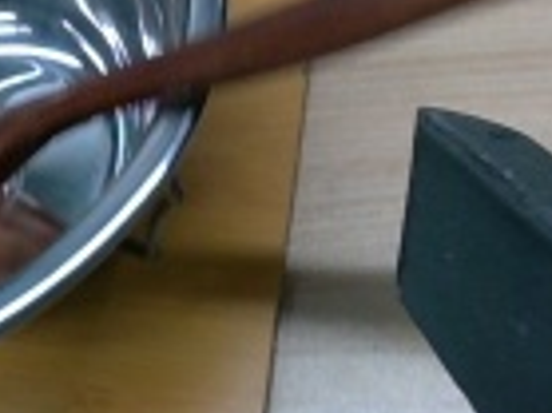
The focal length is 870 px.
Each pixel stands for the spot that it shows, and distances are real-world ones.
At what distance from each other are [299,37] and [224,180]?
68 millimetres

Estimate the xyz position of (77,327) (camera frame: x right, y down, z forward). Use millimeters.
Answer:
(-39, 24, 168)

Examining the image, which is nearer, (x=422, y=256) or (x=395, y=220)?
(x=422, y=256)

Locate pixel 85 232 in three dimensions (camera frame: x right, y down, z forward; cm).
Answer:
(-2.8, 0.4, 12.6)

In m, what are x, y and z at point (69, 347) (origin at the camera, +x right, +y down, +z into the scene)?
(-0.040, 0.027, 0.167)

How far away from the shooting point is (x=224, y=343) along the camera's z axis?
0.540 ft

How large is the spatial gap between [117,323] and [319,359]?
0.038m

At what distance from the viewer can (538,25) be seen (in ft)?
0.641

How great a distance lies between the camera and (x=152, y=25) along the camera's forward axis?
0.564 ft

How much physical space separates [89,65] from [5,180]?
0.039 m

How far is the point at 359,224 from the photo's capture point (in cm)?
17.7

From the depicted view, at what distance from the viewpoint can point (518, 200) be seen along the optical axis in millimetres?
85

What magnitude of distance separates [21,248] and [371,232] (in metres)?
0.070

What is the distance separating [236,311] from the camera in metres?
0.167

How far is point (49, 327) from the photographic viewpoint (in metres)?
0.169

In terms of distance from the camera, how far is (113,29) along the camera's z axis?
18.5 cm

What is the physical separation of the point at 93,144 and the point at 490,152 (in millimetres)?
112

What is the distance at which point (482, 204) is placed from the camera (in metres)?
0.089
